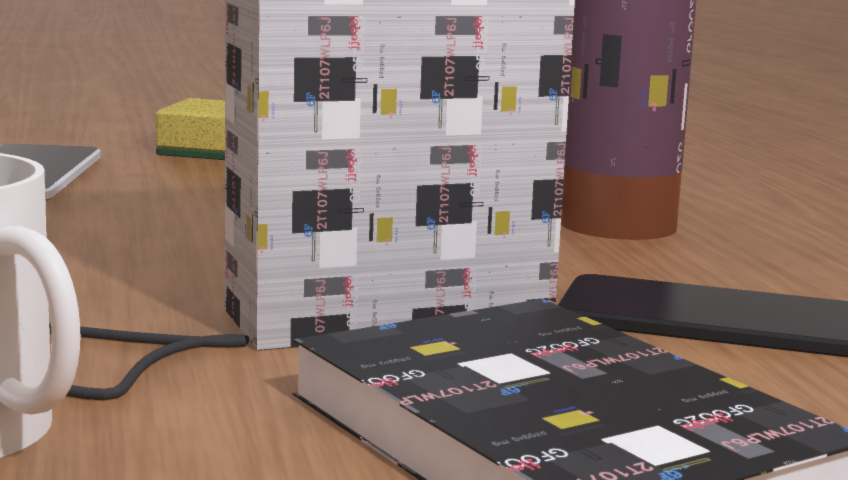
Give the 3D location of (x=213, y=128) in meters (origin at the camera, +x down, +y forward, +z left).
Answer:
(-0.085, 1.067, 0.161)

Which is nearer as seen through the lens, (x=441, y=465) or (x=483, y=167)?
(x=441, y=465)

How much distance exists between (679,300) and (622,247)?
139 millimetres

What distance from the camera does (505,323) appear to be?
0.618m

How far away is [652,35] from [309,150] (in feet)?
0.981

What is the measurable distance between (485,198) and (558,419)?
0.595ft

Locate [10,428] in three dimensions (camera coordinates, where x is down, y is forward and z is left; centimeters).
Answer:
(7.0, 52.0, 15.4)

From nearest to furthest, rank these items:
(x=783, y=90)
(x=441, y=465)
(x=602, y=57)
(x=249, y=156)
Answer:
(x=441, y=465)
(x=249, y=156)
(x=602, y=57)
(x=783, y=90)

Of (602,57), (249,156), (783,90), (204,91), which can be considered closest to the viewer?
(249,156)

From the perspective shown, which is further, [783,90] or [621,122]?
[783,90]

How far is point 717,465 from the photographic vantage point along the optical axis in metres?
0.474

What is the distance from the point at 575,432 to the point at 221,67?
115.5 centimetres

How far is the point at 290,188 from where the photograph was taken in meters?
0.631

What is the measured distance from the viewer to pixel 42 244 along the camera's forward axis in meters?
0.488

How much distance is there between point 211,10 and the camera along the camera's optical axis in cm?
224.0

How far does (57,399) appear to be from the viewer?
0.499 m

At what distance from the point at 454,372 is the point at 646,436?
9.0 cm

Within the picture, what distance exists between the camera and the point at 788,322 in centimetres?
69.1

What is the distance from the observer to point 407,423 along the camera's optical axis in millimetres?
519

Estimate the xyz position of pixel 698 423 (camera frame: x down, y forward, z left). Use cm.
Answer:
(6.7, 51.1, -10.0)

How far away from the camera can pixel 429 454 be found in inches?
20.00

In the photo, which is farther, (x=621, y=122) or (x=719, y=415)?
(x=621, y=122)

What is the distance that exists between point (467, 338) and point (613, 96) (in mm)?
307
